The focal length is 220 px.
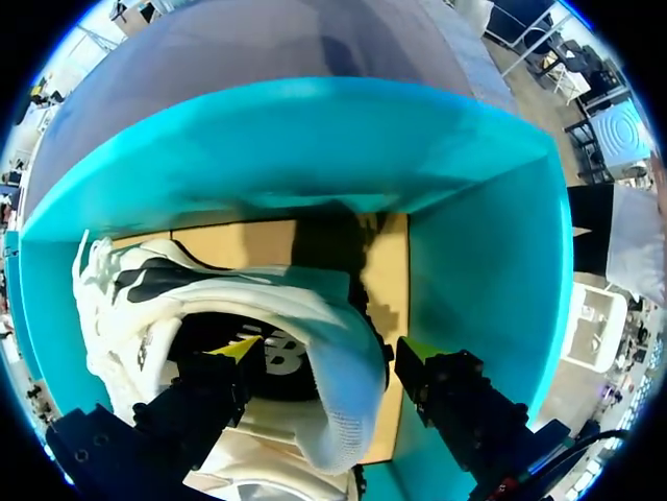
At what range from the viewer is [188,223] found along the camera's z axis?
14.8cm

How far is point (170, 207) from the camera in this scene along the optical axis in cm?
9.9

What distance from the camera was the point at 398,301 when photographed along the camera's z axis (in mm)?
173

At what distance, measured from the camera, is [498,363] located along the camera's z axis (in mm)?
66

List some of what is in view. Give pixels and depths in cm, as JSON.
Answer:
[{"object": "white shoe", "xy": [334, 344], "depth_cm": 7.3}, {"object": "box wall", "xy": [479, 261], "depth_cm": 8.6}]

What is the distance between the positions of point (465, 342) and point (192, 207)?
168 millimetres

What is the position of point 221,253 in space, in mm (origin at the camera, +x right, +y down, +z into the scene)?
(-90, -2, 165)

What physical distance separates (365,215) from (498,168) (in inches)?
4.49

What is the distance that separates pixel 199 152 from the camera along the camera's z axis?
0.173 feet

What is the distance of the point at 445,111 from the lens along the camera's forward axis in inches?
1.54

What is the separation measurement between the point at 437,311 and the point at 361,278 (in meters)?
0.065

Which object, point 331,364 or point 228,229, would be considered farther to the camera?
point 228,229

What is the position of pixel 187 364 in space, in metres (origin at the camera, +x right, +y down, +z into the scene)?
(-0.054, 0.040, 0.061)

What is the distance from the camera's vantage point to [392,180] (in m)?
0.090

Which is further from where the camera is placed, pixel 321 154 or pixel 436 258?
pixel 436 258

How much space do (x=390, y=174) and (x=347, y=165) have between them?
21 millimetres

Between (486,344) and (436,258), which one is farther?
(436,258)

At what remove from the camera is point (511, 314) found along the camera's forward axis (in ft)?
0.209
